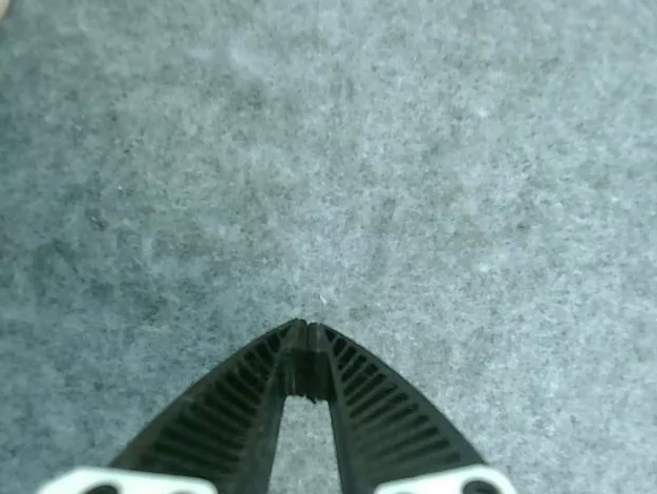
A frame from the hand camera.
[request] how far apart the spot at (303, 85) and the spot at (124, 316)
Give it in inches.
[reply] About 3.3 in apart.
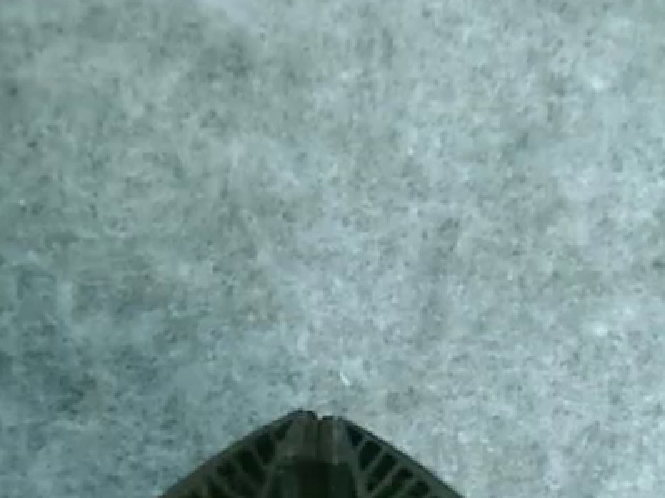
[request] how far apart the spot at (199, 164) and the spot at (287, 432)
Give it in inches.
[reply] About 2.1 in apart.
